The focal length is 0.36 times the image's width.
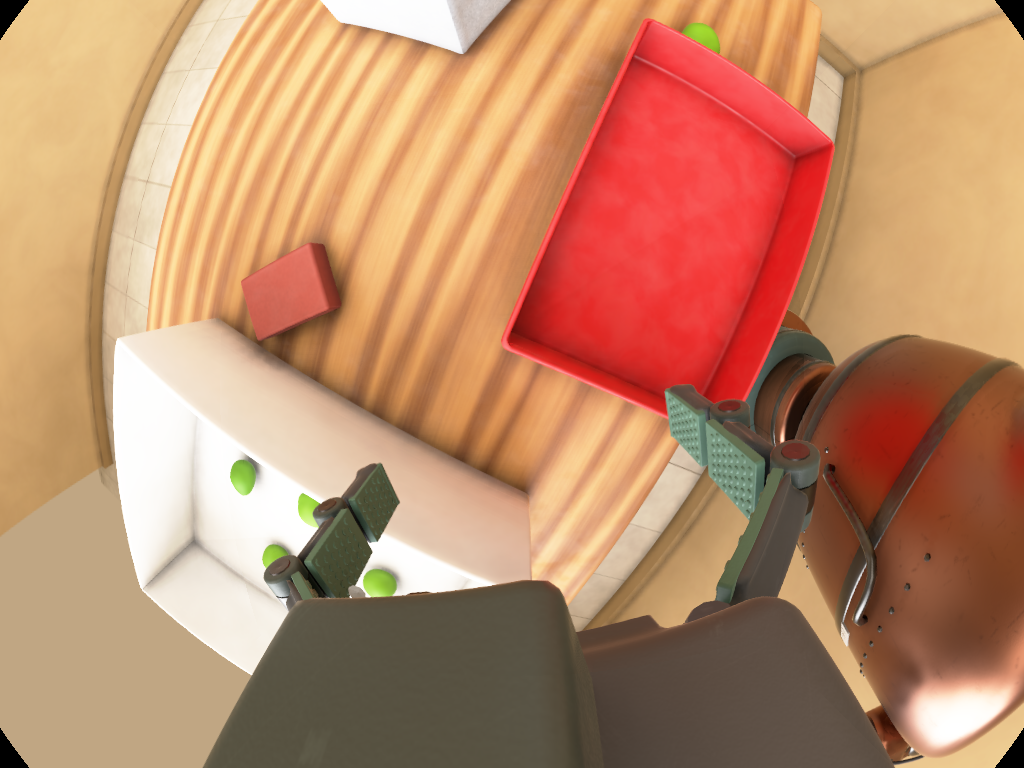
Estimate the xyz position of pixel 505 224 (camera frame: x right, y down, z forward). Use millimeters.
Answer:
(-8, -187, 409)

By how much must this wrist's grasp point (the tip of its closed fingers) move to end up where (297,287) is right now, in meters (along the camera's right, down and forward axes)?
(-0.271, -0.151, 0.228)

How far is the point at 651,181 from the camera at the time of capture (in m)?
0.38

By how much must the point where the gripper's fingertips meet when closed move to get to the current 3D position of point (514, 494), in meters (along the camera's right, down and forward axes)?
(-0.003, 0.116, 0.312)

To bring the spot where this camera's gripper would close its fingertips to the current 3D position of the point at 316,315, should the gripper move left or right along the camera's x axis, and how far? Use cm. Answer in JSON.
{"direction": "left", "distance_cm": 24.9}

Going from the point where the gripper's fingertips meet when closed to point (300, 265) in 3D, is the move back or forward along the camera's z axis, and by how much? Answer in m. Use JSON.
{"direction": "forward", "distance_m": 0.220}

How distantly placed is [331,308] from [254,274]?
12.9 cm

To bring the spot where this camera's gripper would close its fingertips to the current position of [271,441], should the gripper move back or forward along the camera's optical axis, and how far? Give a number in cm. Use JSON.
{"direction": "forward", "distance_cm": 14.3}

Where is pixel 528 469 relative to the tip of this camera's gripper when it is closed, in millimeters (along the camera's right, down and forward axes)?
(17, 85, 327)

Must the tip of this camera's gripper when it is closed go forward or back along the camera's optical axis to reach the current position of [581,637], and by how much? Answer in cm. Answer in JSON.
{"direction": "back", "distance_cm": 12.2}

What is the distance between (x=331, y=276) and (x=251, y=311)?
0.413 feet

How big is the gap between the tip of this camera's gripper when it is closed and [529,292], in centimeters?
29.1

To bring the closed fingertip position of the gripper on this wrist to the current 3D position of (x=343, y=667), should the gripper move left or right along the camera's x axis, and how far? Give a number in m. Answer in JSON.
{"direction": "left", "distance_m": 0.020}

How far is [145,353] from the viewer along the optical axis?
0.28 m

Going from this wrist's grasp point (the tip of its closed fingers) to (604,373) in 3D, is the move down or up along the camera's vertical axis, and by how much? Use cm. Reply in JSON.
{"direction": "up", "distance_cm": 4.4}

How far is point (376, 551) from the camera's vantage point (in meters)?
0.53

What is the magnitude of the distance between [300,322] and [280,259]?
8.7 cm

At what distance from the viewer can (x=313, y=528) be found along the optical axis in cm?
52.9

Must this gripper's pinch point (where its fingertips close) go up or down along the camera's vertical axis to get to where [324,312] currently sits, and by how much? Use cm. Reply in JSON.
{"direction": "up", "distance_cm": 12.1}

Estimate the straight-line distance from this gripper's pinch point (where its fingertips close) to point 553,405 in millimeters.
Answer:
304
